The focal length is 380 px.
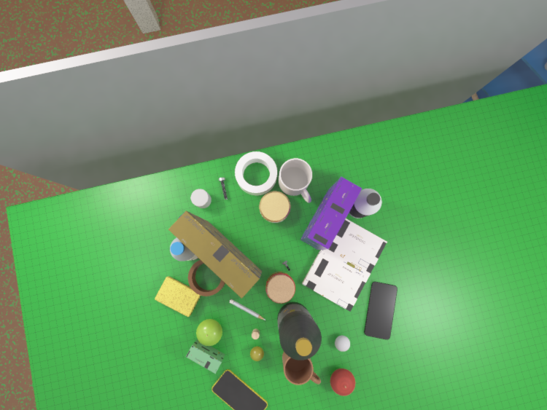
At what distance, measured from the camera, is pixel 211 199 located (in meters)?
1.062

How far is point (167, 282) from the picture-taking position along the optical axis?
101.0cm

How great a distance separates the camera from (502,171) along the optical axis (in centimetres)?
108.5

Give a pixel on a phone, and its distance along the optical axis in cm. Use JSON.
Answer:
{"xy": [381, 310], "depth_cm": 102.7}

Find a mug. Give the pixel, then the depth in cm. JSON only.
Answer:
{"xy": [295, 178], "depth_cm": 107.1}

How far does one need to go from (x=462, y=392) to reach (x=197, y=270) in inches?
30.62

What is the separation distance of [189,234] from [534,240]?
947mm

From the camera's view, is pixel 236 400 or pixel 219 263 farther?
pixel 236 400

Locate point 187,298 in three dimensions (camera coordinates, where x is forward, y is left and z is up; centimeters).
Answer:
(100.6, 22.6, -24.6)

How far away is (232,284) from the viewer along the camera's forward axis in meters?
0.756

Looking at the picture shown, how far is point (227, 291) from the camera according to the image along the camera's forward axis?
3.400ft

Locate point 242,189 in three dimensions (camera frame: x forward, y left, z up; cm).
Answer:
(106.8, 8.7, 4.3)

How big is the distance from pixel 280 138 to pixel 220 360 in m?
0.856

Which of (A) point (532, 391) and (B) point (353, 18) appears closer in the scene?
(B) point (353, 18)

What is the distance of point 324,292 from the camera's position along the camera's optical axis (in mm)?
1018

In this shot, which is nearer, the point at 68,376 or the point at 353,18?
the point at 353,18

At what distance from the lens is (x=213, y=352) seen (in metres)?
0.977

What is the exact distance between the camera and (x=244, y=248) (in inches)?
41.36

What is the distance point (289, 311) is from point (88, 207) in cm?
62.2
